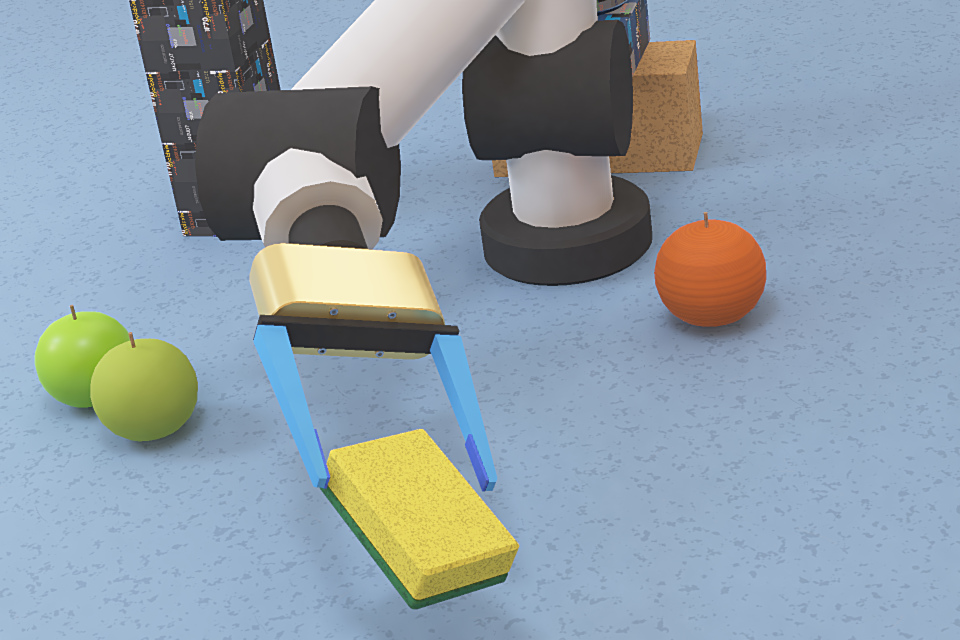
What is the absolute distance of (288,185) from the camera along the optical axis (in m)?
1.056

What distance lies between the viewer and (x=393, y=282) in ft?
3.340

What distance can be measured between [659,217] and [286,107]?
0.359m

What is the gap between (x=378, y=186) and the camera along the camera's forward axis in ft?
3.642

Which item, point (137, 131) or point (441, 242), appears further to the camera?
point (137, 131)

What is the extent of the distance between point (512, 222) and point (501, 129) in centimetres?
8.2

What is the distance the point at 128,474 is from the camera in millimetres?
1116

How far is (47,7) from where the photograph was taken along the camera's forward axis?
2.031 metres

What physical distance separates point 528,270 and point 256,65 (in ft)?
0.921

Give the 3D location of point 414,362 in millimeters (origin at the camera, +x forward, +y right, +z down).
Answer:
(1194, -43, 28)

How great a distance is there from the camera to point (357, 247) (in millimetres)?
1037

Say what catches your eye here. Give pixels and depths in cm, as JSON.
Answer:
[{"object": "sponge", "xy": [418, 518], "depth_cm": 87.6}]

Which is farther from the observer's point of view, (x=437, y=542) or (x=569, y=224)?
(x=569, y=224)

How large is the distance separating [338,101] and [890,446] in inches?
15.13

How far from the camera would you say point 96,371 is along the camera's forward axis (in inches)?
44.46

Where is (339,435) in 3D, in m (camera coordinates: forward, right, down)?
(1.124, -0.088, 0.072)

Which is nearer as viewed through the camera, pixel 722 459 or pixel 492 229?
pixel 722 459

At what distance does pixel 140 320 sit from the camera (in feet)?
4.272
